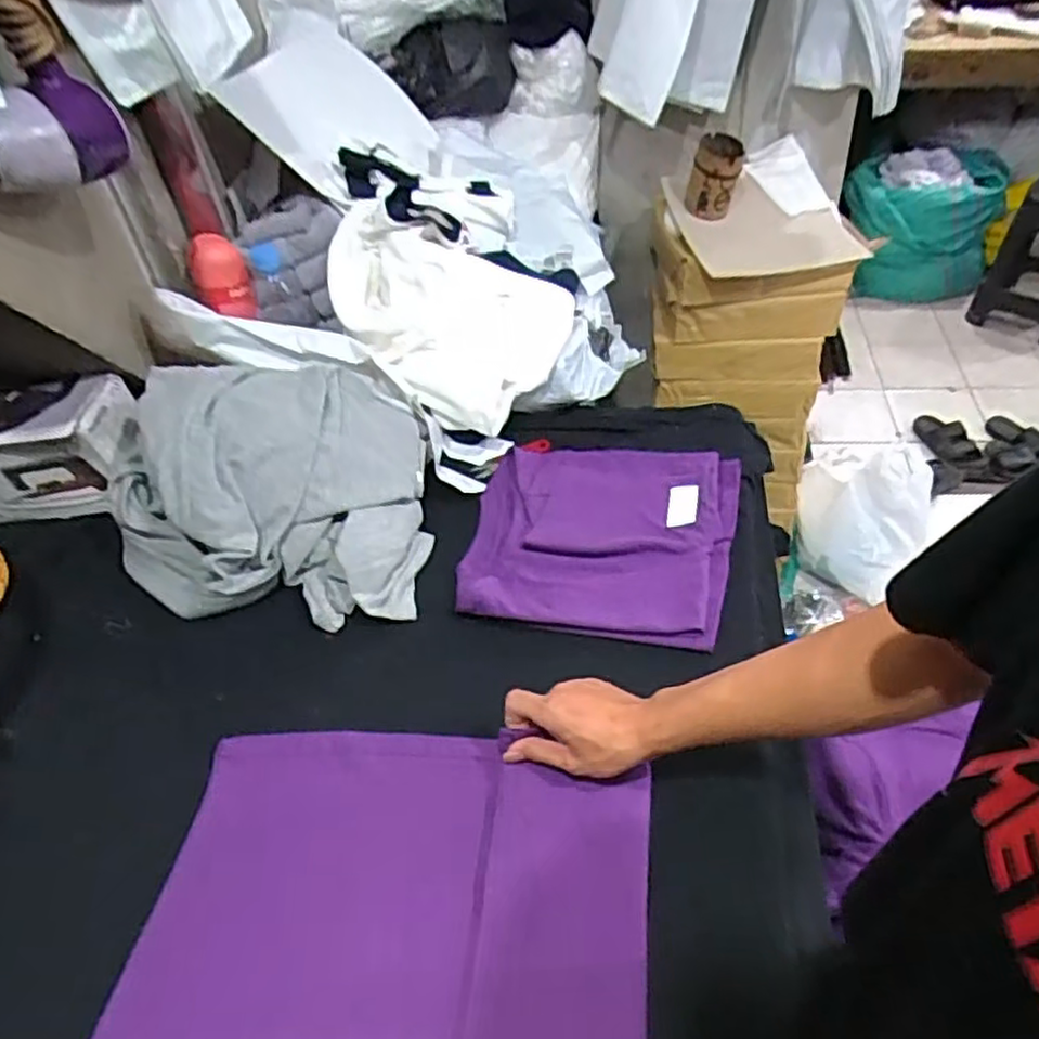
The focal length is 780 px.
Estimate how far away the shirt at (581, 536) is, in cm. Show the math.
Endpoints: (457, 565), (730, 565)
Actual size ≈ 30.3 cm
Apparent size = 730 − 457 = 273 px
Depth = focal length × actual size ÷ apparent size = 780 × 30.3 ÷ 273 = 86.6 cm
